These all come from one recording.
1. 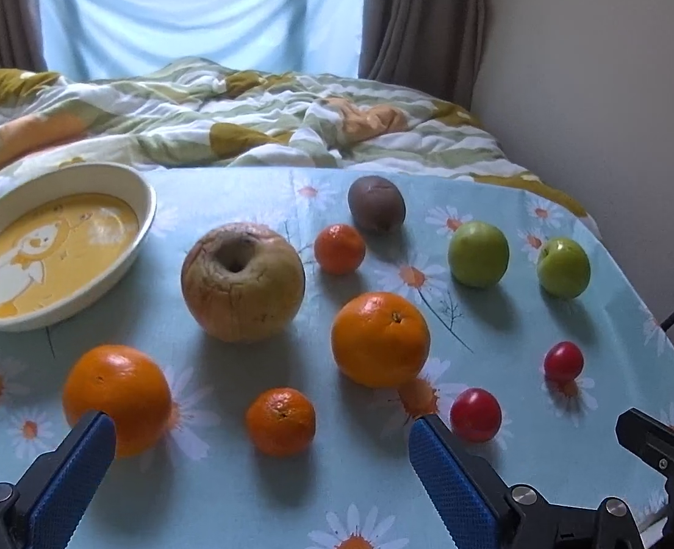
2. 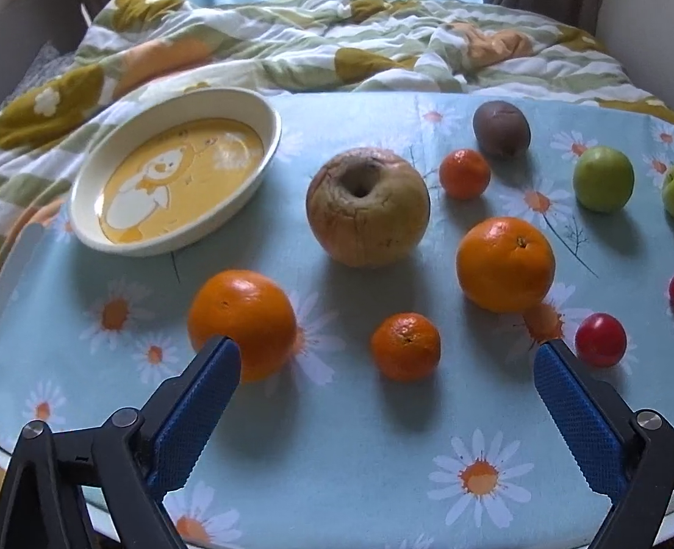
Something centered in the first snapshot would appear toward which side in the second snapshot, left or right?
right
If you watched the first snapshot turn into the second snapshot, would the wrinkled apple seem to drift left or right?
right
